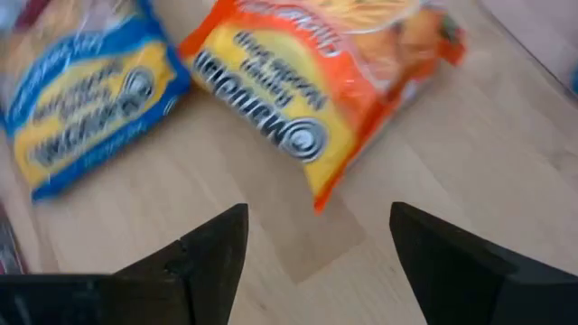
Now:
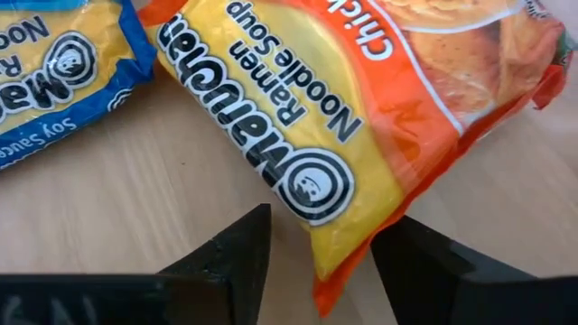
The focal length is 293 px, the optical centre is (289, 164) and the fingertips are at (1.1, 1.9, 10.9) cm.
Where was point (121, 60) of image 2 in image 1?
[169, 80]
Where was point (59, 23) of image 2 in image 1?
[128, 62]
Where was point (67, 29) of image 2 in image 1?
[134, 65]
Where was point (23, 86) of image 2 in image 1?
[113, 105]
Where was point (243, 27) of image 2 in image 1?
[246, 50]
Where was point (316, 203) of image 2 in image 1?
[306, 149]
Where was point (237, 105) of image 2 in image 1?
[250, 101]
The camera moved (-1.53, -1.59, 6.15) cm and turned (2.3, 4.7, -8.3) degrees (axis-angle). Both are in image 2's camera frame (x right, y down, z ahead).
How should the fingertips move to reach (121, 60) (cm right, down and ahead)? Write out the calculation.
Match in image 1: (169, 80)
Lens distortion: small
Corrected for the turn = (169, 80) rotated by (-2.3, -4.7, 8.3) degrees = (155, 71)
Parallax in x = 155 - 121 = 34 px
Pixels from centre = 155 - 289 = -134 px
Depth = (focal length * move right - pixels from centre * move ahead) / parallax = (293 * (-1.53) - (-134) * 6.15) / 34 = (-448.29 - (-824.1)) / 34 = 375.81 / 34 = 11.1 cm
Right of the camera = (x - centre x) * depth / focal length = (121 - 289) * 11.1 / 293 = -6.4 cm
Down from the camera = (y - centre y) * depth / focal length = (60 - 164) * 11.1 / 293 = -3.9 cm
Offset = (right, down, depth) - fingertips = (-6.4, -3.9, 11.1) - (1.1, 1.9, 10.9) = (-7.5, -5.8, 0.2) cm
Between the fingers? no
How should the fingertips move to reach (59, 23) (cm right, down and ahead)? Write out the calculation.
Match in image 1: (128, 62)
Lens distortion: small
Corrected for the turn = (128, 62) rotated by (-2.3, -4.7, 8.3) degrees = (115, 46)
Parallax in x = 115 - 59 = 56 px
Pixels from centre = 115 - 289 = -174 px
Depth = (focal length * move right - pixels from centre * move ahead) / parallax = (293 * (-1.53) - (-174) * 6.15) / 56 = (-448.29 - (-1070.1)) / 56 = 621.81 / 56 = 11.1 cm
Right of the camera: about -8.9 cm
Down from the camera: about -5.4 cm
Offset = (right, down, depth) - fingertips = (-8.9, -5.4, 11.1) - (1.1, 1.9, 10.9) = (-10.0, -7.3, 0.2) cm
Between the fingers? no
